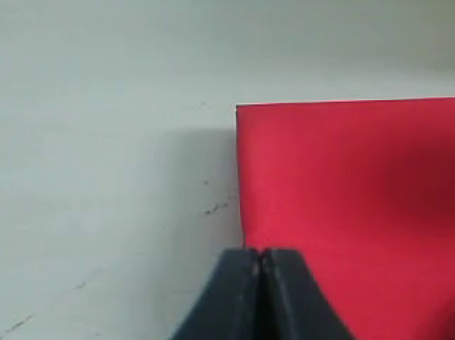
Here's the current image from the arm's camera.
1. In which direction and by how much should the end effector translate sideways to align with the red cloth at pixel column 418, row 205? (Unit: inches)
Right 3.3 inches
2. Along the gripper's forward direction, how far do the fingertips have left to the red cloth at pixel column 418, row 205? (Unit: inches)
~8.8 inches
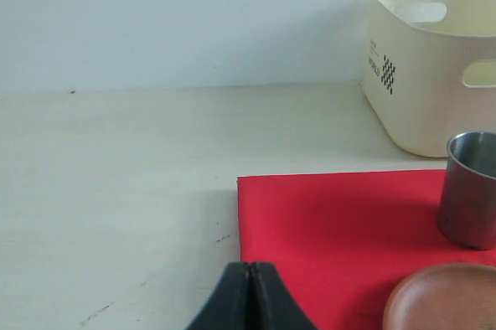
3. In which direction and by how much should the end effector translate sideways to align with the red cloth at pixel column 342, row 234? (Unit: inches)
Right 3.2 inches
4. Along the gripper's forward direction, how far do the fingertips have left to the red cloth at pixel column 342, row 234? (Unit: inches)
~8.8 inches
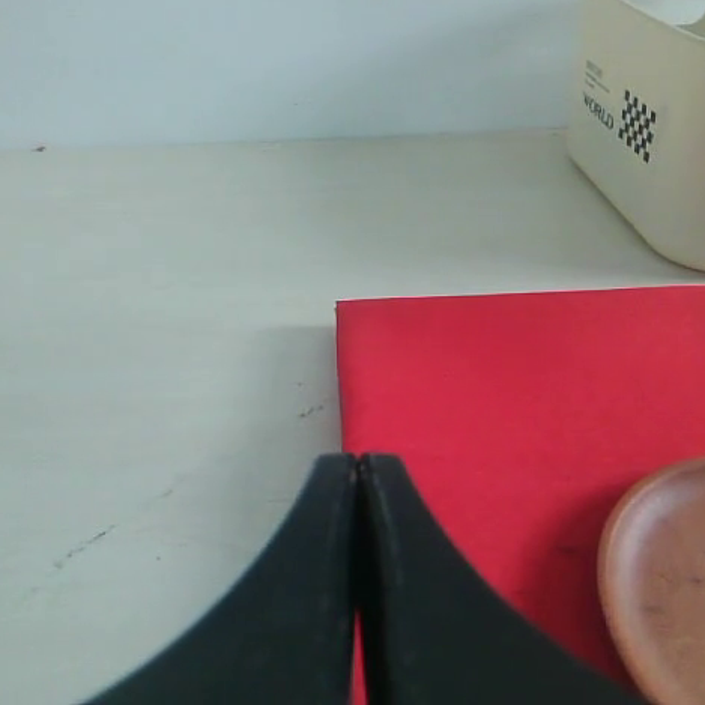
5. In which direction and by how much should the end effector translate sideways to align with the red cloth at pixel column 523, row 405? (Unit: inches)
Right 3.2 inches
6. Along the gripper's forward direction, how far do the fingertips have left to the red cloth at pixel column 523, row 405? (Unit: inches)
~8.8 inches
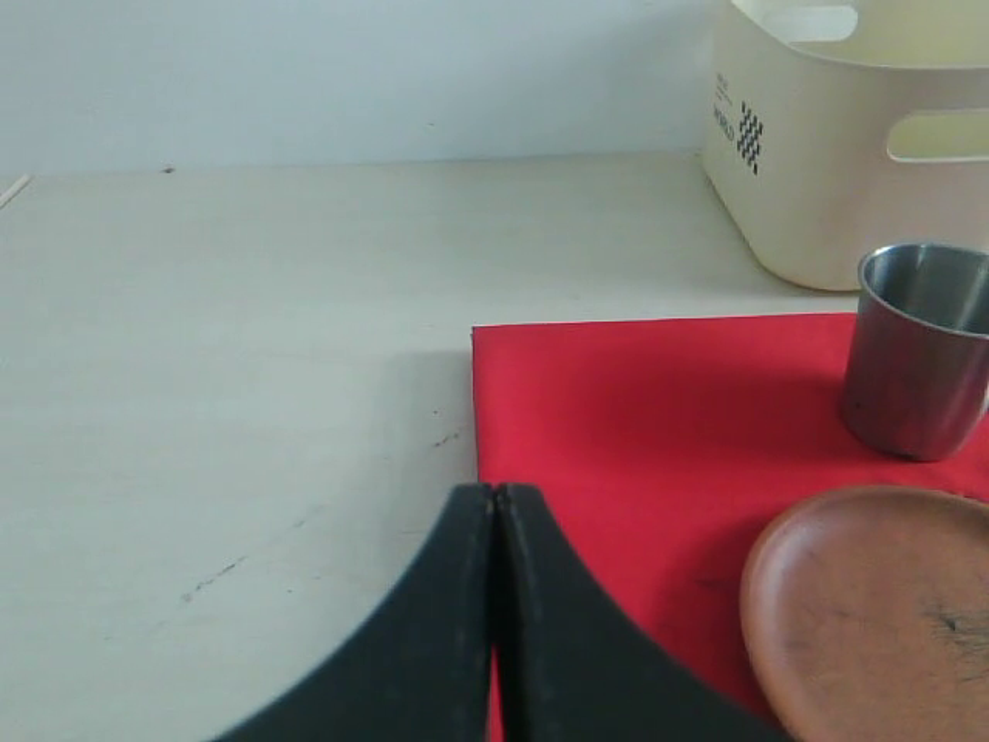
7. In which direction and by how much should the end effector translate sideways to align with the cup at pixel column 915, row 390? (Unit: inches)
Right 7.0 inches
8. Along the gripper's forward direction, how far do the fingertips have left to the plate at pixel column 867, row 580? (Unit: inches)
~5.4 inches
